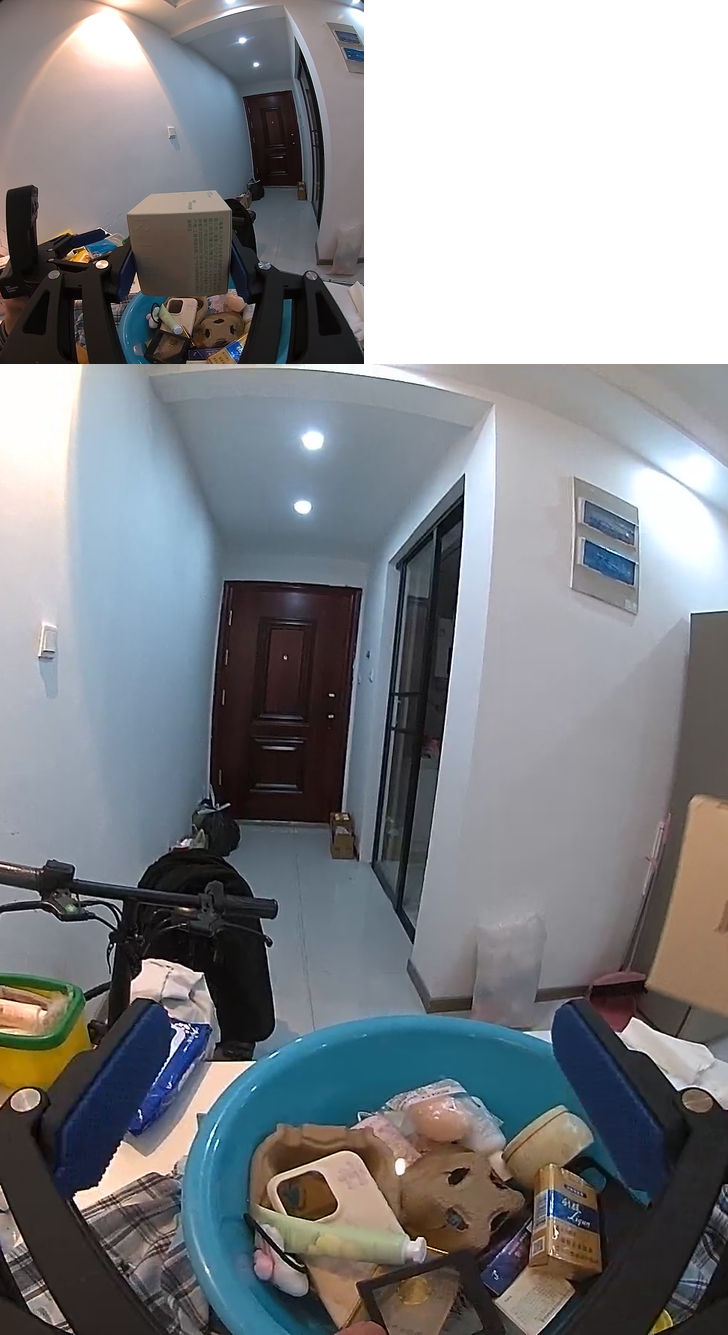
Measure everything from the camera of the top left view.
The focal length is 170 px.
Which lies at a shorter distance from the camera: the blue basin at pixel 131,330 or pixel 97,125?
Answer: the blue basin at pixel 131,330
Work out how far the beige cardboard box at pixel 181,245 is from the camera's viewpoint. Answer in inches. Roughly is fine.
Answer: 3 in
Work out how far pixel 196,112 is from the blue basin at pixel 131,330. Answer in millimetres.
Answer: 1839 mm
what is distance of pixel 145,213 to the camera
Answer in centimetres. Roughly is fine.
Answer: 9 cm
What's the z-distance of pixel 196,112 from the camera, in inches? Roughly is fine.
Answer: 68 in
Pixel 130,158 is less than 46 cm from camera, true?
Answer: no
